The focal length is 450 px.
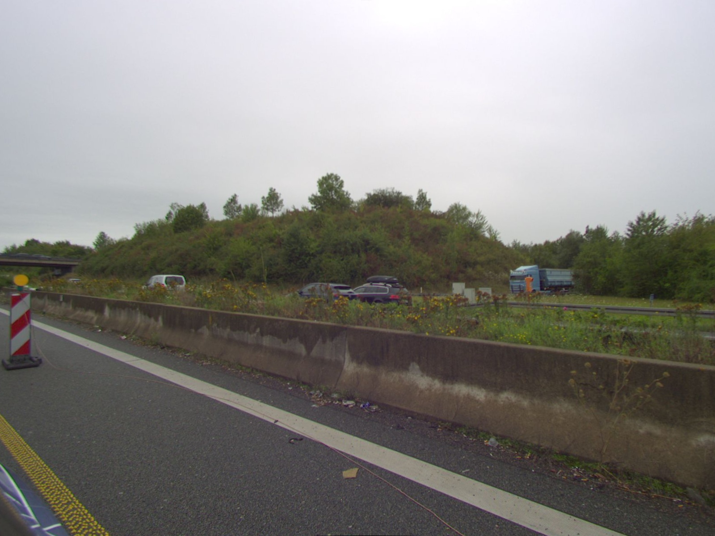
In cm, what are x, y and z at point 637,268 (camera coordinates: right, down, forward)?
(2369, 0, 3702)

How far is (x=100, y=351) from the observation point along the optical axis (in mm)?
8803

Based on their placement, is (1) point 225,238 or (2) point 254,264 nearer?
(2) point 254,264

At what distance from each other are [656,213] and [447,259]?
91.7ft

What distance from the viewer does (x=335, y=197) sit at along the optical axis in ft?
252

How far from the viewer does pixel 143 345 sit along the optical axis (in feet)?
30.6

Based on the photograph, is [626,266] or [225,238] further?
[225,238]

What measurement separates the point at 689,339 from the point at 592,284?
47349mm

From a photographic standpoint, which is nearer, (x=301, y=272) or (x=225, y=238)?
(x=301, y=272)

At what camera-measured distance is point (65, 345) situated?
978cm

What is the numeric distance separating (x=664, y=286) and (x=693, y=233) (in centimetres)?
482

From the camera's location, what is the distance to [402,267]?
58943 millimetres

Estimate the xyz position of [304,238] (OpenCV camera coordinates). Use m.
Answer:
(-7.14, -3.83, 60.06)

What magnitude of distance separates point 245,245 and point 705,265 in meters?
52.7

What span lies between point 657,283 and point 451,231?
3698cm

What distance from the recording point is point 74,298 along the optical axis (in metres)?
15.3

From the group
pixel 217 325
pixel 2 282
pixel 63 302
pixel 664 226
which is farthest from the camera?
pixel 664 226

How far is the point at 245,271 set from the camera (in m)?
62.4

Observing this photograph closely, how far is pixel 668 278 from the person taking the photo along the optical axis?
36460 millimetres

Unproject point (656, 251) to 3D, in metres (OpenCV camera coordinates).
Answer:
(23.81, -1.31, 34.93)

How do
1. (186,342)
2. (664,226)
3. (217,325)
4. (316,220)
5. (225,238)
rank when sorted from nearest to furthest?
1. (217,325)
2. (186,342)
3. (664,226)
4. (316,220)
5. (225,238)

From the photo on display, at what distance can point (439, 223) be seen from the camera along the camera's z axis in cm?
7007

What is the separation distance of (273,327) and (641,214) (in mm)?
40873
